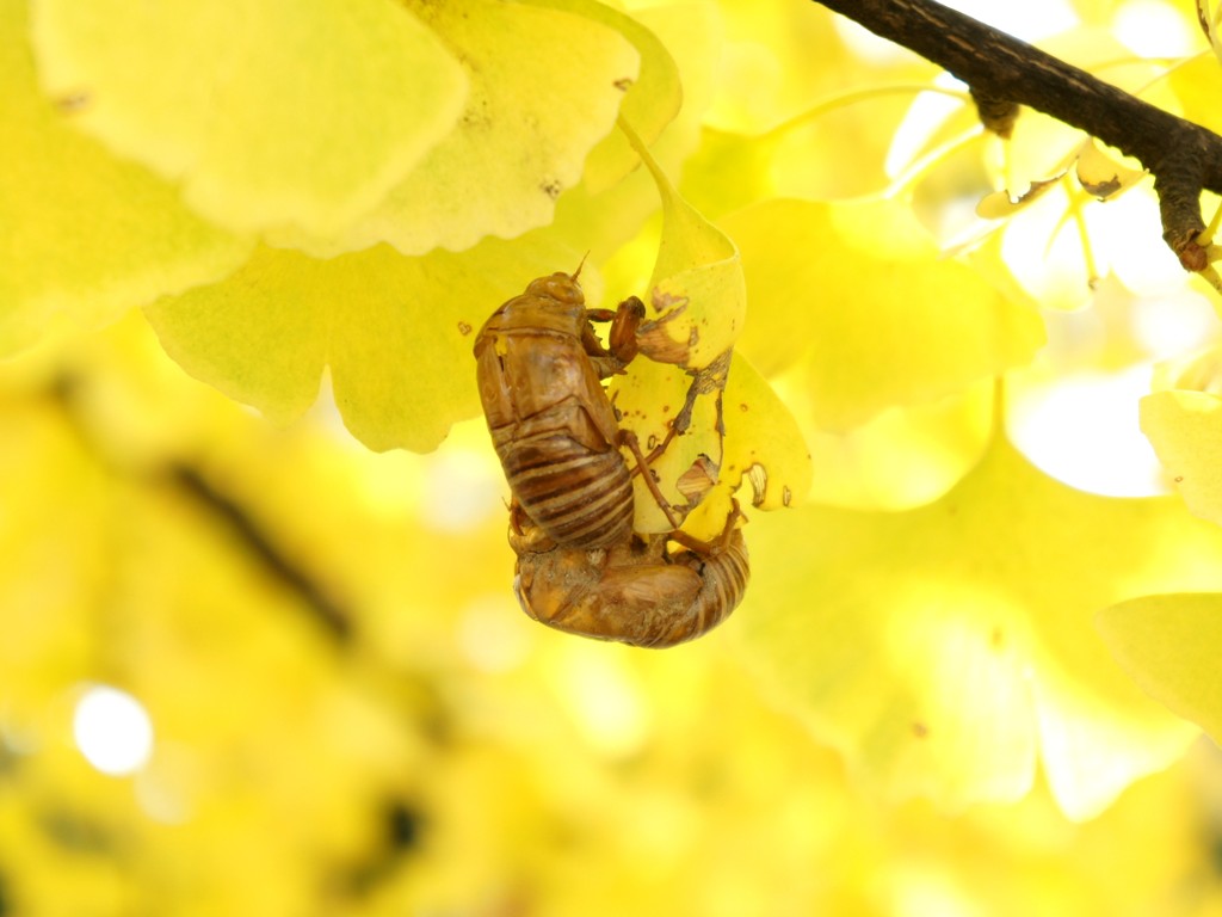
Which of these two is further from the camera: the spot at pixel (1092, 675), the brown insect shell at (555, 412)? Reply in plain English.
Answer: In terms of distance to the camera, between the spot at pixel (1092, 675) and the brown insect shell at (555, 412) the larger belongs to the spot at pixel (1092, 675).
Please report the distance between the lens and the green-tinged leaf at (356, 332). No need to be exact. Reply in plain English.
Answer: The green-tinged leaf at (356, 332) is at a depth of 9 in.
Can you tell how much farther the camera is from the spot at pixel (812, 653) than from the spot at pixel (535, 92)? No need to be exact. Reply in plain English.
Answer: Behind the spot at pixel (535, 92), at a greater camera distance, sits the spot at pixel (812, 653), by 3 in.
